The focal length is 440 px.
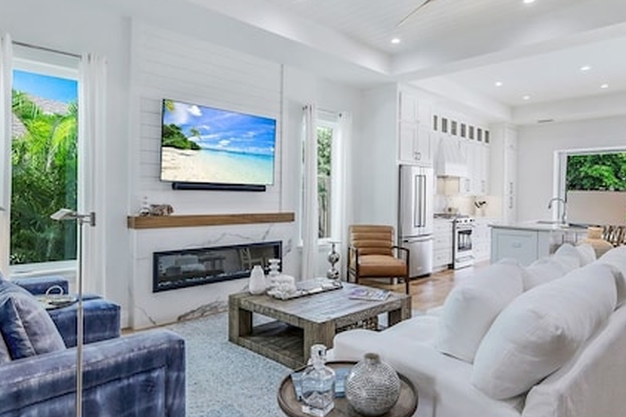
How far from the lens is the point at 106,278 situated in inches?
155

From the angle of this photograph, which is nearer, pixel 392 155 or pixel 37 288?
pixel 37 288

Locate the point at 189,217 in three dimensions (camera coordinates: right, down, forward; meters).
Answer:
(-1.21, 0.09, 4.36)

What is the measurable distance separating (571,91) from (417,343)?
284 inches

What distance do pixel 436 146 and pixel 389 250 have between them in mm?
2338

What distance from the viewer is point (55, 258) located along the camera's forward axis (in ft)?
12.6

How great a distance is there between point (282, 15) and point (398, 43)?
1615mm

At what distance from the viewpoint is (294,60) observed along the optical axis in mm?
5094

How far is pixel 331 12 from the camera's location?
172 inches

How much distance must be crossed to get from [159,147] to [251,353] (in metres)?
2.17

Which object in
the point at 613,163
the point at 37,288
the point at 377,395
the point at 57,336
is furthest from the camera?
the point at 613,163

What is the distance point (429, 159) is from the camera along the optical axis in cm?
686

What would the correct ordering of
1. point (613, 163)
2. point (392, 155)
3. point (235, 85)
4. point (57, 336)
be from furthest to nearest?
point (613, 163) > point (392, 155) > point (235, 85) > point (57, 336)

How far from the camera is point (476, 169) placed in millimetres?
8371

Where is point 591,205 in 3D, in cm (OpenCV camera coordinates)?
(287, -3, 443)

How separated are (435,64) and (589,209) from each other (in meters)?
2.34

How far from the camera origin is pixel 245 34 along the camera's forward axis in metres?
4.33

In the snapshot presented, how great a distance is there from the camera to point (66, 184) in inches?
151

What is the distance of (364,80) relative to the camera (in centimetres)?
597

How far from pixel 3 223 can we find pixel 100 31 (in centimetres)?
180

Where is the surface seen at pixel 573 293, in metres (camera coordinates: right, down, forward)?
(0.98, 0.32, 1.63)

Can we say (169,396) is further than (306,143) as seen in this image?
No

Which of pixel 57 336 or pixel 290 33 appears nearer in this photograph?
pixel 57 336
